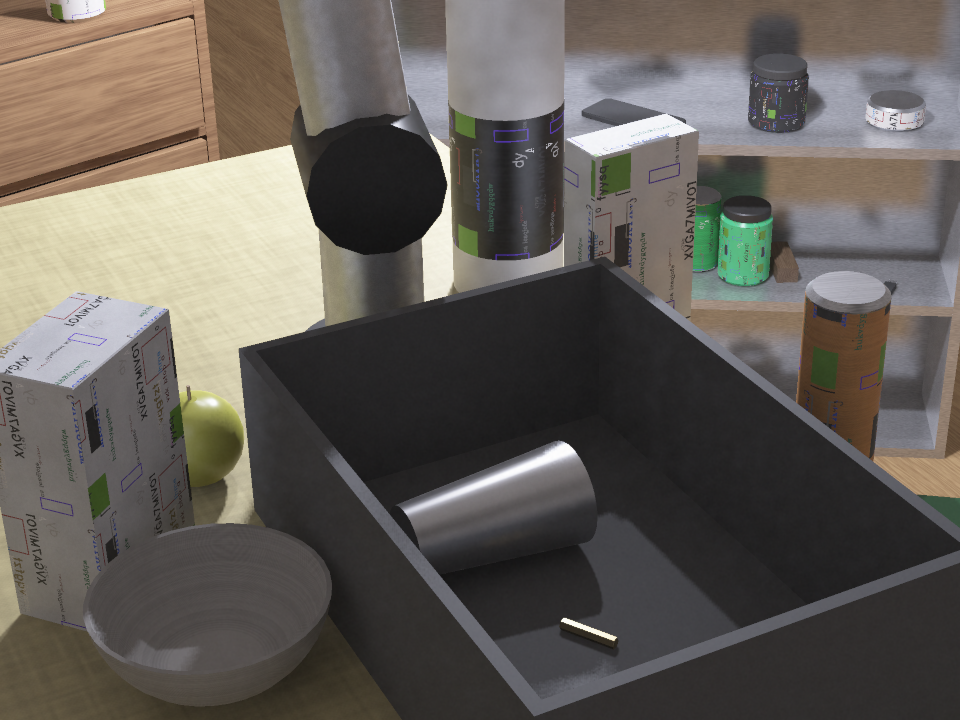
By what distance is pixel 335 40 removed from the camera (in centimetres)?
110.0

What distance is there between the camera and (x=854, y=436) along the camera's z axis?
1124mm

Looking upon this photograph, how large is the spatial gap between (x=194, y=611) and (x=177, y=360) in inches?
12.61

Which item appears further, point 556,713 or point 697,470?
point 697,470

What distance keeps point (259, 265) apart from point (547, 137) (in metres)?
0.279

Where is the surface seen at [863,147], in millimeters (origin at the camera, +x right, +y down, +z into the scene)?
(550, -305, 2521)

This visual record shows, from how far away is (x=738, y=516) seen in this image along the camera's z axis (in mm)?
1082

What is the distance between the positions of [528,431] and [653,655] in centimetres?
24.6

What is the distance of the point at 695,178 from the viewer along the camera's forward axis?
123.3 centimetres

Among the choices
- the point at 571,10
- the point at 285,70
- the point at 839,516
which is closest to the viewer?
the point at 839,516

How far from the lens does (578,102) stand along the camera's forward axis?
2.693m

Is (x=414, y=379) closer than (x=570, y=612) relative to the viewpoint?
No

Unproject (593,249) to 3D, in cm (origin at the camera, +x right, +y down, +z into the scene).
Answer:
(7.8, -7.6, 121.3)

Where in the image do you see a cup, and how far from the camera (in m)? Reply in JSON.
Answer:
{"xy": [504, 511], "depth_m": 1.036}

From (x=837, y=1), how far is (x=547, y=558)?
172.0 centimetres

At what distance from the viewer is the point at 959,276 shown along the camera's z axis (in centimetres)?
260.5

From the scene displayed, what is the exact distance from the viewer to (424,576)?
2.857 feet

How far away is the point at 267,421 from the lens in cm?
105.6
